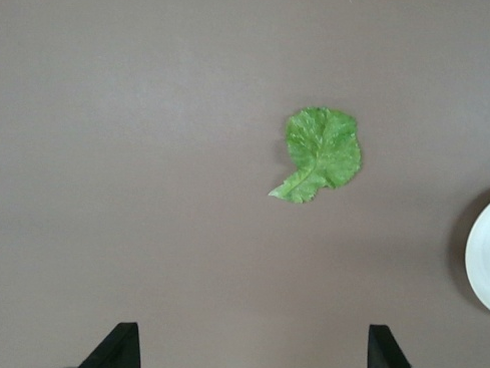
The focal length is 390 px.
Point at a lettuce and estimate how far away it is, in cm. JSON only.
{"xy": [325, 150], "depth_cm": 59.6}
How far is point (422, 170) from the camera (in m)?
0.600
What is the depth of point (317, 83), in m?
0.589
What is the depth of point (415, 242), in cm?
61.8
